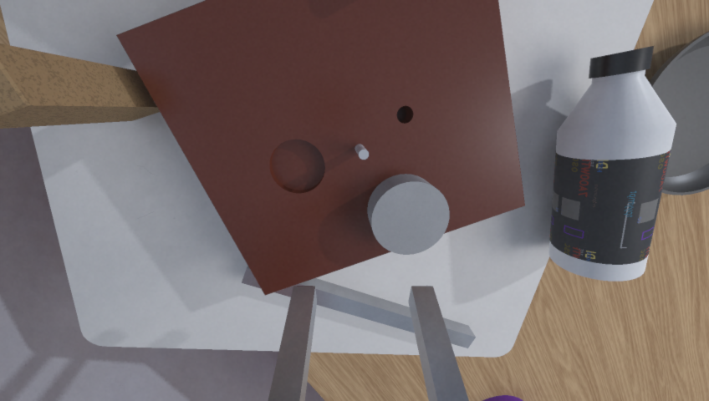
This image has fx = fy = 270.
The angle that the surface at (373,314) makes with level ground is 0 degrees.
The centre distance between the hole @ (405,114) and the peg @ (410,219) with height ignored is 61 mm.
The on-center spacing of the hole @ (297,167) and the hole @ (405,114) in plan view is 74 mm.
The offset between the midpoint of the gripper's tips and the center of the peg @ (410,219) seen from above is 40 mm.
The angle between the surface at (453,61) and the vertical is 90 degrees.
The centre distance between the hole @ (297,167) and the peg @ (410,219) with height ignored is 75 mm.
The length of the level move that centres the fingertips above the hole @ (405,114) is 89 mm.
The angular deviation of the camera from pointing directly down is 19 degrees.
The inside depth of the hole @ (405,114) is 17 mm.
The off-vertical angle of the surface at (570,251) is 17 degrees.
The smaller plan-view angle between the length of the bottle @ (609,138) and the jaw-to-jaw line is 79 degrees.
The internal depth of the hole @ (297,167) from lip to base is 7 mm.
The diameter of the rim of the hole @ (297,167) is 35 mm.
